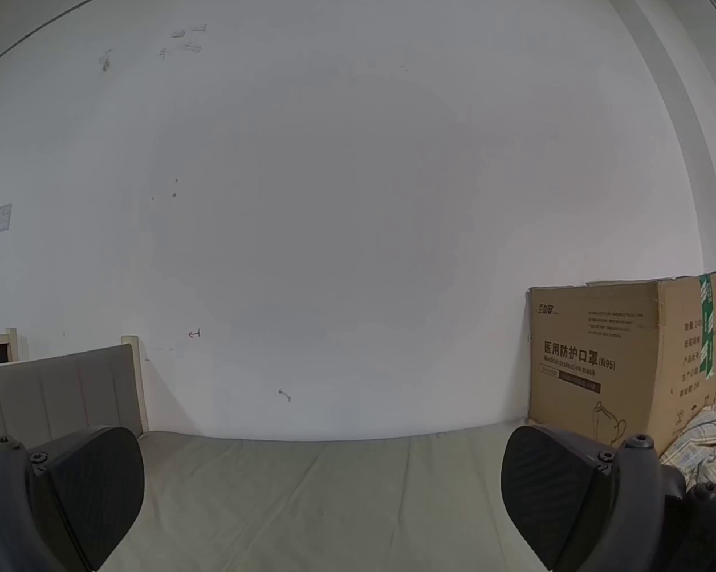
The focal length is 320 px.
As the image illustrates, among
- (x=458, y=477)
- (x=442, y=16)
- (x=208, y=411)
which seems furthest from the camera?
(x=442, y=16)

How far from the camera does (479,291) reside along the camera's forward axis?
3.744ft

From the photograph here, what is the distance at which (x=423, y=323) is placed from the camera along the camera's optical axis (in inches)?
44.41

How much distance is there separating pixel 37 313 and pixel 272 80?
1574 millimetres

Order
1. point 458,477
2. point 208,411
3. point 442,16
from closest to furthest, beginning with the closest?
point 458,477, point 208,411, point 442,16

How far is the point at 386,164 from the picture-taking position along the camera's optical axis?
1141 mm

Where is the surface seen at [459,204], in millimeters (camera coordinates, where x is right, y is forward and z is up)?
(381, 1147, 297)

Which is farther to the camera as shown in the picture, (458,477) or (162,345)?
(162,345)

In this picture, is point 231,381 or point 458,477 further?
point 231,381

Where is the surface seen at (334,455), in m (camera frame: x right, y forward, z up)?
(-0.065, 0.948, -0.545)

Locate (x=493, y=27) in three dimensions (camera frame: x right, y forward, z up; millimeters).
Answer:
(720, 1182, 1265)

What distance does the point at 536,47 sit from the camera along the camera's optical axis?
3.895 ft

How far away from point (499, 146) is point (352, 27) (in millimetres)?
846

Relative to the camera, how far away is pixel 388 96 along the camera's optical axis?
1151 millimetres

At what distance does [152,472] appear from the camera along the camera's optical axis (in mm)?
723

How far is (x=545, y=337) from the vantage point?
3.404 feet

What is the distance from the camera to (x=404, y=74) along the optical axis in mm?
1157

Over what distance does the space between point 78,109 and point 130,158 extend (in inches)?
24.09

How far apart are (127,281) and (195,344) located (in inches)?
15.67

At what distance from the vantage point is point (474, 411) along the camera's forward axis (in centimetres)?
112.5

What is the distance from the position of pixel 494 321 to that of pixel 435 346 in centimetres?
24.7

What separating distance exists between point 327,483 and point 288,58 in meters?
1.580

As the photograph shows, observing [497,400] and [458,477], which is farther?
[497,400]
